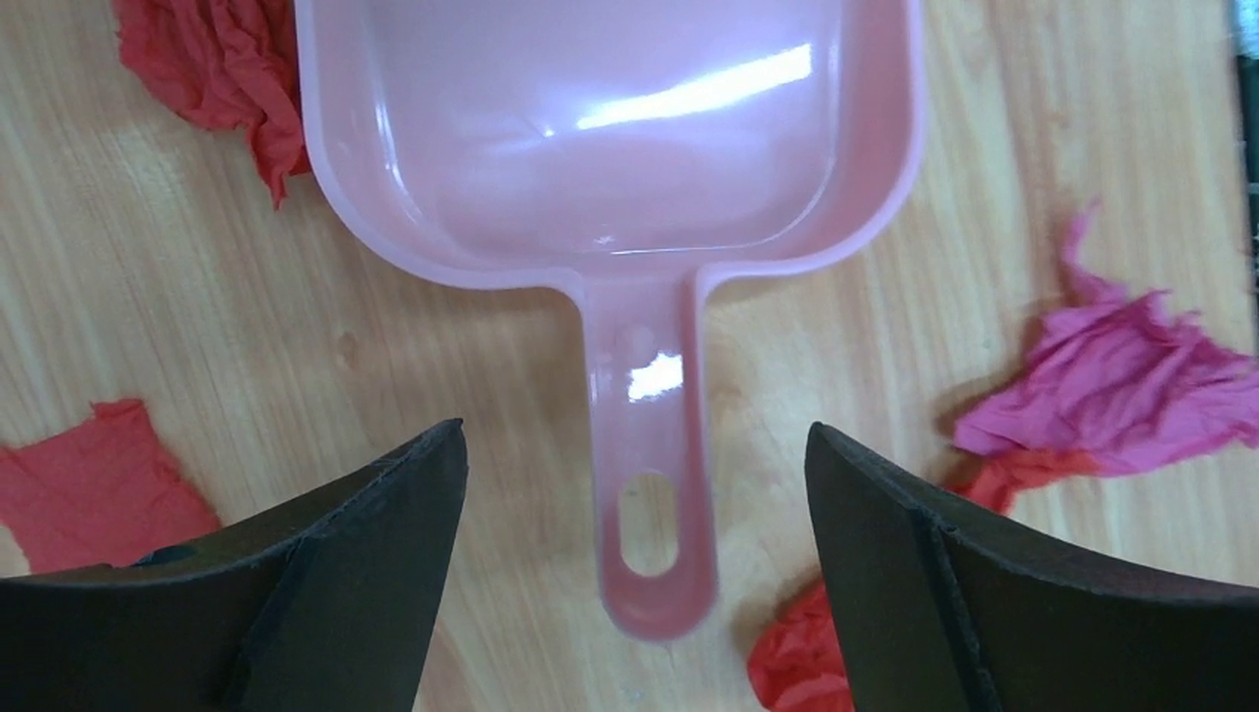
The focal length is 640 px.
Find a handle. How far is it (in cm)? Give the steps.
Position in the image: (640, 315)
Endpoints: (639, 281), (661, 640)
Size in the image = √((661 - 639)² + (640 - 281)²) = 360 px
True size ≈ 7.8 cm
Distance from the camera = focal length × true size / size in the image = 640 × 7.8 / 360 = 13.9 cm
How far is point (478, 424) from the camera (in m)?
0.175
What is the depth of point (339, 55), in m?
0.150
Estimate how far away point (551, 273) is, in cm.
14.1
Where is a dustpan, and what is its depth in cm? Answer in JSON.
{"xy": [622, 155], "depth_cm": 16.9}
